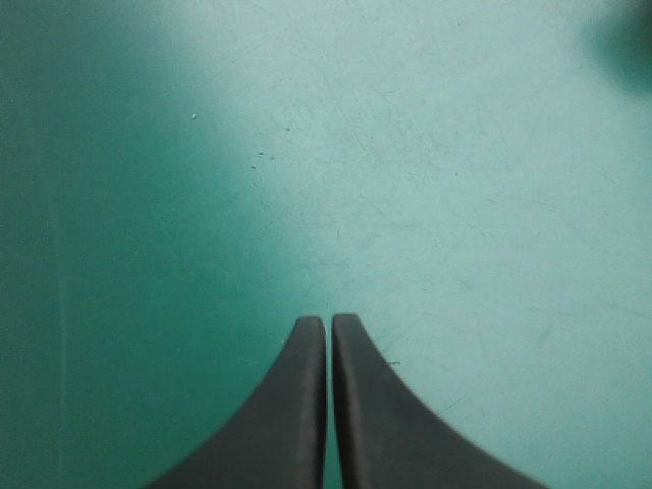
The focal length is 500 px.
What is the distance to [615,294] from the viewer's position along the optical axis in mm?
329

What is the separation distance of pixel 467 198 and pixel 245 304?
177 mm

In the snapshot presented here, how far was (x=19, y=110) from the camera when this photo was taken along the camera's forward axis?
44.0 centimetres

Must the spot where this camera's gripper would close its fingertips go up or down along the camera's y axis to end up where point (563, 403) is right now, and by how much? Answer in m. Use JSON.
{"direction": "down", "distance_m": 0.081}

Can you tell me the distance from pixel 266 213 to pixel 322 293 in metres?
0.077

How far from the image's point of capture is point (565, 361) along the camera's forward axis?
319 millimetres

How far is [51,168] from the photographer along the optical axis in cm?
41.8

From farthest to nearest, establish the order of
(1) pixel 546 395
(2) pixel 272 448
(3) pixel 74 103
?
(3) pixel 74 103 → (1) pixel 546 395 → (2) pixel 272 448

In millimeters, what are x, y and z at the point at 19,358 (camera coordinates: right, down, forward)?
(-216, 99, 365)

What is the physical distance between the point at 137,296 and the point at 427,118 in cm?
25.7

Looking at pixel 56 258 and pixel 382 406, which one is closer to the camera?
pixel 382 406

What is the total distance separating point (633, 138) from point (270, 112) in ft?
0.890

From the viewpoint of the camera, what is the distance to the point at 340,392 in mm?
94

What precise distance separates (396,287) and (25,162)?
1.049 ft

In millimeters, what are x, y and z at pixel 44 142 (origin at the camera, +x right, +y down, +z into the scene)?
(-233, -65, 427)

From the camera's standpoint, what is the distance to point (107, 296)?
0.374 meters

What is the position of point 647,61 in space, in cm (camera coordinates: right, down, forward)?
(24.6, -12.0, 38.5)

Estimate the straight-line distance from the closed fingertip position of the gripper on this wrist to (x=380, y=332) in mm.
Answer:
228

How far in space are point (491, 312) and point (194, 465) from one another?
30.2 cm

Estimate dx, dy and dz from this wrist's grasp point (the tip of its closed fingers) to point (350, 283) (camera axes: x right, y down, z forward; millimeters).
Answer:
(19, 14, 235)

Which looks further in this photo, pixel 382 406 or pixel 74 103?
pixel 74 103

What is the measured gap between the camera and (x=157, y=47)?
450 millimetres

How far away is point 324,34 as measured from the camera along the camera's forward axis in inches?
17.06

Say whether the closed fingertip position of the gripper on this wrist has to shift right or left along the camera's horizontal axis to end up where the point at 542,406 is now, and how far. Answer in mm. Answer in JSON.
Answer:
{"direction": "right", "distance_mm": 133}

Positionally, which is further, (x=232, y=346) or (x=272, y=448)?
(x=232, y=346)

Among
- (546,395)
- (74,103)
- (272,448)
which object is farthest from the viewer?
(74,103)

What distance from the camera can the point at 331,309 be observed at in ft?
1.149
